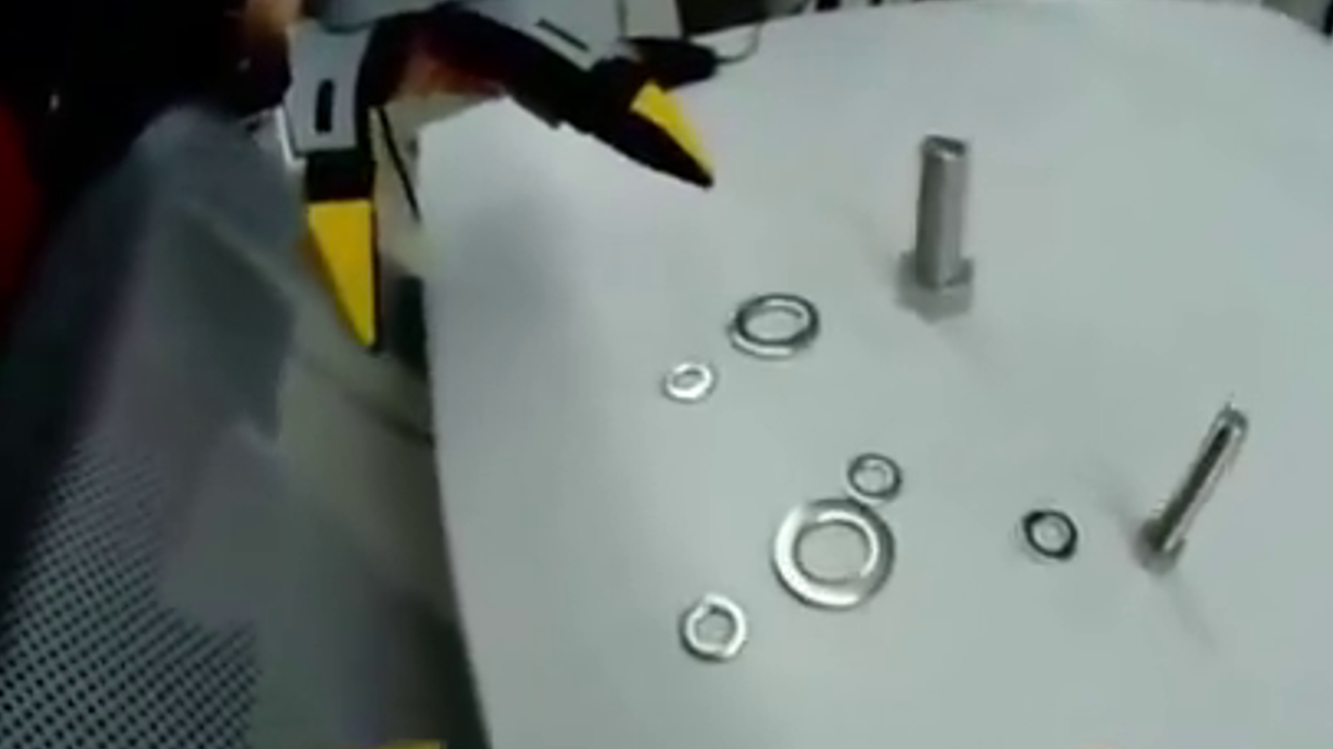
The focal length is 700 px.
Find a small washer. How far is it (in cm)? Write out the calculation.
Pixel: (773, 326)
Edge pixels: (730, 326), (819, 326)
Size in pixels = 819 - 730 = 89 px
Real size ~ 3.5 cm
Distance from the camera = focal length * real size / size in pixels = 700 * 3.5 / 89 = 27.5 cm
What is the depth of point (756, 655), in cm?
18.7
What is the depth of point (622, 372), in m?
0.26
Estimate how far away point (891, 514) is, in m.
0.21
